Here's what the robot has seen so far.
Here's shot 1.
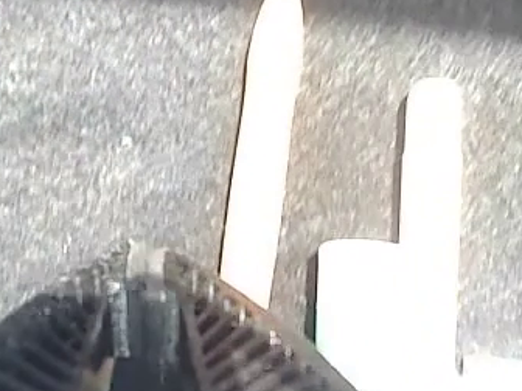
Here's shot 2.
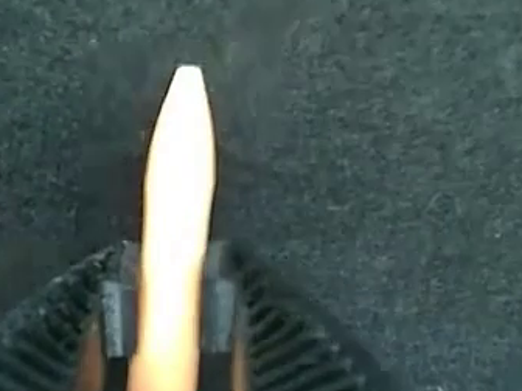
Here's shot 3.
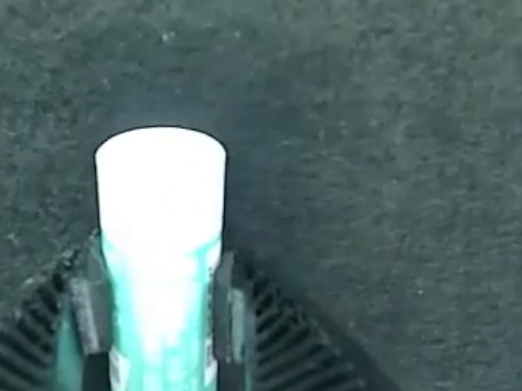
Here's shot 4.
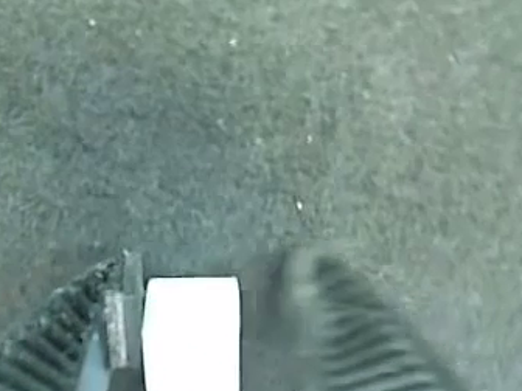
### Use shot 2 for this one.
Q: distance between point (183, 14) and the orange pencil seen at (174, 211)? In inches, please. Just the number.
1.5

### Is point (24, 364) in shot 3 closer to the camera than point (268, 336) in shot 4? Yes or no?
yes

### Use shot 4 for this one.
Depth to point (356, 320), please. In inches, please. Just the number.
4.3

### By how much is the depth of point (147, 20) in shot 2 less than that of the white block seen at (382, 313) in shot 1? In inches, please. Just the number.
1.5

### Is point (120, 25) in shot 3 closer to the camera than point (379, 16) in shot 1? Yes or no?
yes

